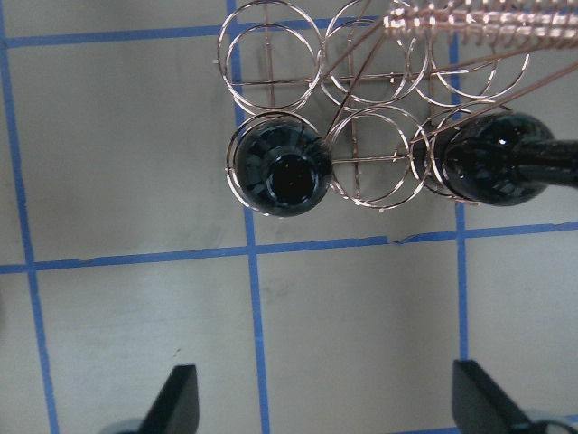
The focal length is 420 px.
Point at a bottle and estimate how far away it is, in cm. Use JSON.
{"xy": [284, 171], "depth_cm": 20.6}
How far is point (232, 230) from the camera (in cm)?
46.4
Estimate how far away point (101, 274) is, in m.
0.463
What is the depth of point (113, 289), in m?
0.466
